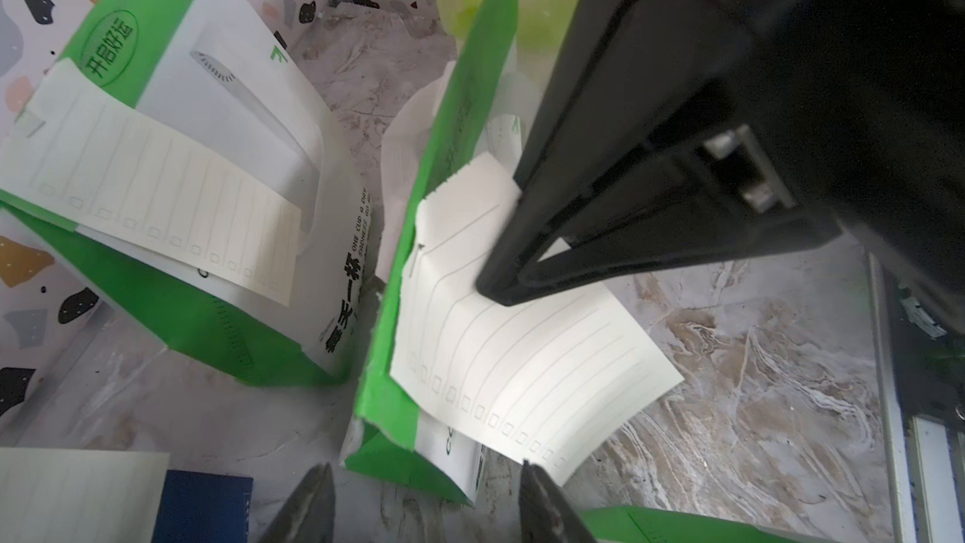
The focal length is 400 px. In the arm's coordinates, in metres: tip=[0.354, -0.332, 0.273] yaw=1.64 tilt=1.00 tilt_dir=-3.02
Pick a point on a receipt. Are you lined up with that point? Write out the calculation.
Receipt: at (532, 358)
Spot straight below the gripper: (456, 503)
Error right in the image ≈ 0.033 m
Error up in the image ≈ 0.036 m
Image right, in the arm's axes = (cos(yaw), sin(yaw)) = (cos(1.64), sin(1.64)) = (-0.069, 0.998)
Image up, in the arm's axes = (-sin(yaw), cos(yaw)) = (-0.998, -0.069)
Move = error right · image right + error up · image up = 0.033 · (-0.069, 0.998) + 0.036 · (-0.998, -0.069) = (-0.038, 0.030) m
Goal = tip + move = (0.354, -0.332) + (-0.038, 0.030) = (0.316, -0.302) m
Length of the move = √((-0.038)² + 0.030²) = 0.048 m
Lined up (within 0.02 m)? 0.048 ≥ 0.02, so no
